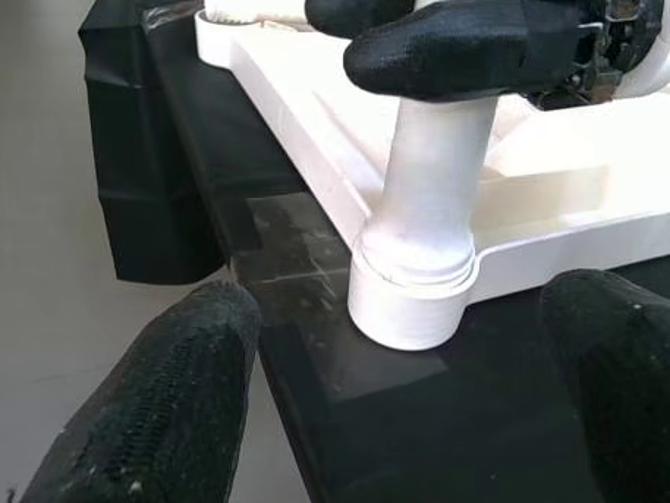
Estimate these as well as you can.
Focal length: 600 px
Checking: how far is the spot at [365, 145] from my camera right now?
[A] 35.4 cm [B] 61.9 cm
[A] 35.4 cm

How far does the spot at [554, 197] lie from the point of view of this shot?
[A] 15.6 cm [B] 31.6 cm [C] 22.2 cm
[B] 31.6 cm

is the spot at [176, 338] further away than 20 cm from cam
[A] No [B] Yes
[A] No

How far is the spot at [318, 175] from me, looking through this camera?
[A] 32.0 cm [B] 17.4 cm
[A] 32.0 cm

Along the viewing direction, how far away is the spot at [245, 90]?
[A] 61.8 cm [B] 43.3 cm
[B] 43.3 cm

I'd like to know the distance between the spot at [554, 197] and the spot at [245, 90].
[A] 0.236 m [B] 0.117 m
[A] 0.236 m

